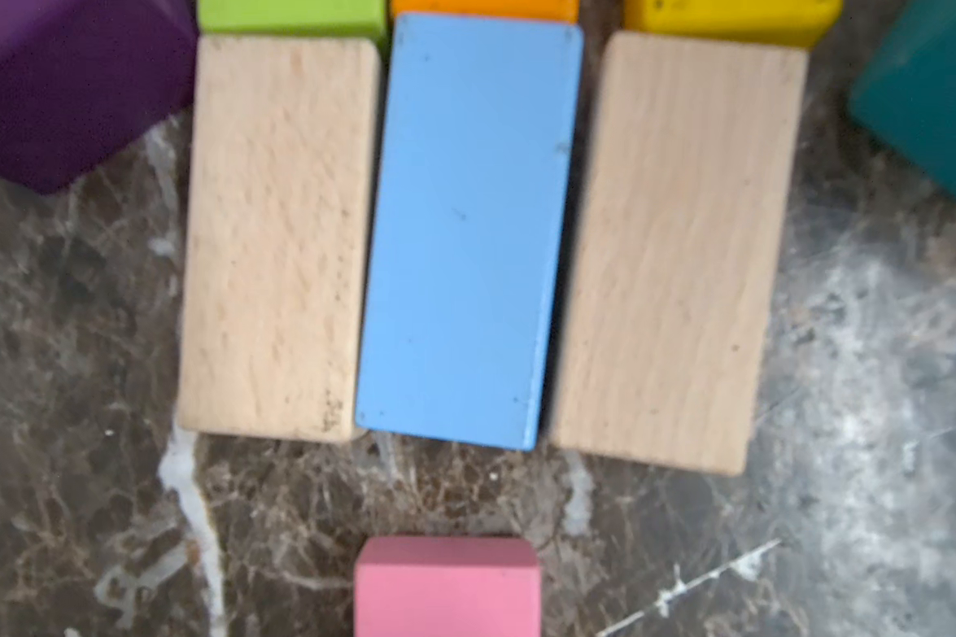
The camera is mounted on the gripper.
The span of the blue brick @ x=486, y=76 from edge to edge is 1.1 inches.
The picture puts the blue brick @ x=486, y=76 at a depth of 3.3 inches.
